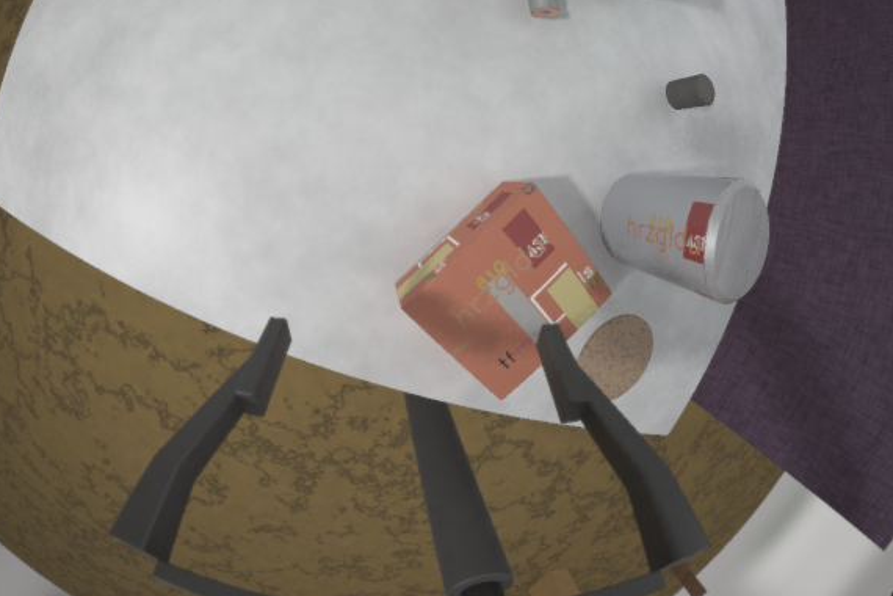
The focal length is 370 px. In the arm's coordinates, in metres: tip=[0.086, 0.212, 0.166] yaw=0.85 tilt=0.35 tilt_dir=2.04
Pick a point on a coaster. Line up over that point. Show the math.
Coaster: at (618, 353)
Where the gripper would land: (395, 271)
Gap right in the image ≈ 0.191 m
Gap up in the image ≈ -0.077 m
Image right, in the arm's axes = (cos(yaw), sin(yaw)) = (cos(0.85), sin(0.85)) = (0.660, 0.751)
Image up, in the arm's axes = (-sin(yaw), cos(yaw)) = (-0.751, 0.660)
Move = gap right × image right + gap up × image up = 0.191 × (0.660, 0.751) + (-0.077) × (-0.751, 0.660) = (0.184, 0.093) m
Target = tip + move = (0.086, 0.212) + (0.184, 0.093) = (0.270, 0.305) m
Distance to move = √(0.184² + 0.093²) = 0.206 m
Lined up to begin with (within 0.02 m)? 0.206 ≥ 0.02, so no
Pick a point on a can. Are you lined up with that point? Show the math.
Can: at (688, 231)
Where the gripper would land: (395, 271)
Gap right in the image ≈ 0.150 m
Gap up in the image ≈ 0.043 m
Image right, in the arm's axes = (cos(yaw), sin(yaw)) = (cos(0.85), sin(0.85)) = (0.660, 0.751)
Image up, in the arm's axes = (-sin(yaw), cos(yaw)) = (-0.751, 0.660)
Move = gap right × image right + gap up × image up = 0.150 × (0.660, 0.751) + 0.043 × (-0.751, 0.660) = (0.067, 0.141) m
Target = tip + move = (0.086, 0.212) + (0.067, 0.141) = (0.153, 0.353) m
Distance to move = √(0.067² + 0.141²) = 0.156 m
Lined up (within 0.02 m)? 0.156 ≥ 0.02, so no
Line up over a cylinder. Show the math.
Cylinder: at (690, 91)
Where the gripper would land: (395, 271)
Gap right in the image ≈ 0.223 m
Gap up in the image ≈ 0.145 m
Image right, in the arm's axes = (cos(yaw), sin(yaw)) = (cos(0.85), sin(0.85)) = (0.660, 0.751)
Image up, in the arm's axes = (-sin(yaw), cos(yaw)) = (-0.751, 0.660)
Move = gap right × image right + gap up × image up = 0.223 × (0.660, 0.751) + 0.145 × (-0.751, 0.660) = (0.038, 0.263) m
Target = tip + move = (0.086, 0.212) + (0.038, 0.263) = (0.124, 0.475) m
Distance to move = √(0.038² + 0.263²) = 0.266 m
Lined up to begin with (within 0.02 m)? 0.266 ≥ 0.02, so no
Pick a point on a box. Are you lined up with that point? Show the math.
Box: at (502, 286)
Where the gripper would land: (395, 271)
Gap right in the image ≈ 0.055 m
Gap up in the image ≈ 0.003 m
Image right, in the arm's axes = (cos(yaw), sin(yaw)) = (cos(0.85), sin(0.85)) = (0.660, 0.751)
Image up, in the arm's axes = (-sin(yaw), cos(yaw)) = (-0.751, 0.660)
Move = gap right × image right + gap up × image up = 0.055 × (0.660, 0.751) + 0.003 × (-0.751, 0.660) = (0.034, 0.043) m
Target = tip + move = (0.086, 0.212) + (0.034, 0.043) = (0.120, 0.255) m
Distance to move = √(0.034² + 0.043²) = 0.055 m
Lined up (within 0.02 m)? 0.055 ≥ 0.02, so no
